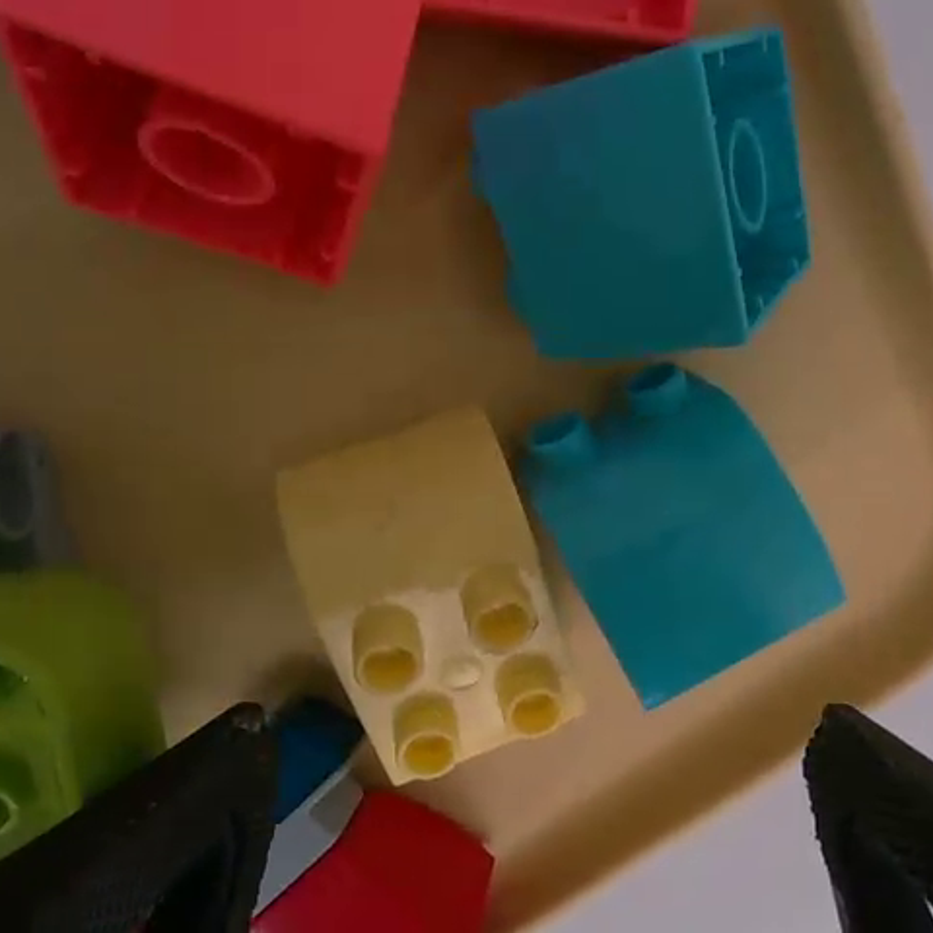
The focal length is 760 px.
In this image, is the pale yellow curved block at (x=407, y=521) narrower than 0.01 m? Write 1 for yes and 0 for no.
0
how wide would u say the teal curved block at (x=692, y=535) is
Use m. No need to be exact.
Looks like 0.03 m.
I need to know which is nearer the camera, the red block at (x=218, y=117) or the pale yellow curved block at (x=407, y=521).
Going with the red block.
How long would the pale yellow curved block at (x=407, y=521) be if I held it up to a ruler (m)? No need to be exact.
My estimate is 0.05 m.
